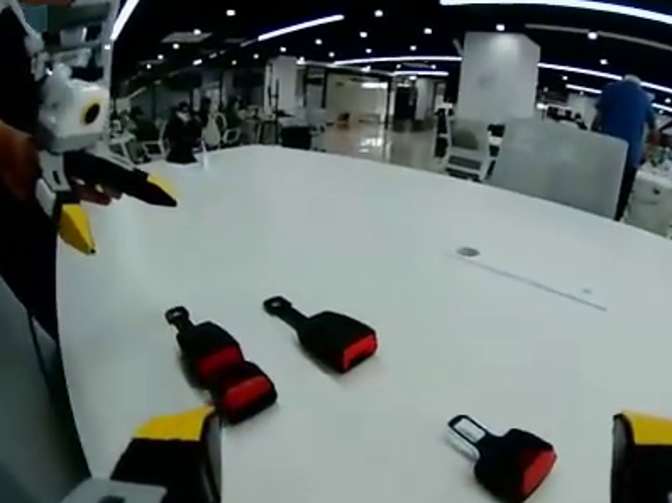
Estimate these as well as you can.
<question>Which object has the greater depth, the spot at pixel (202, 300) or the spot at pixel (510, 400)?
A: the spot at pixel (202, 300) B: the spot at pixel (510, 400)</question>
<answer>A</answer>
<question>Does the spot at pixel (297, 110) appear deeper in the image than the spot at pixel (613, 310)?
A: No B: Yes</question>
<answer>B</answer>
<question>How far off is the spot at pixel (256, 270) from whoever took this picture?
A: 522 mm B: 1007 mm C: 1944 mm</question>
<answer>A</answer>
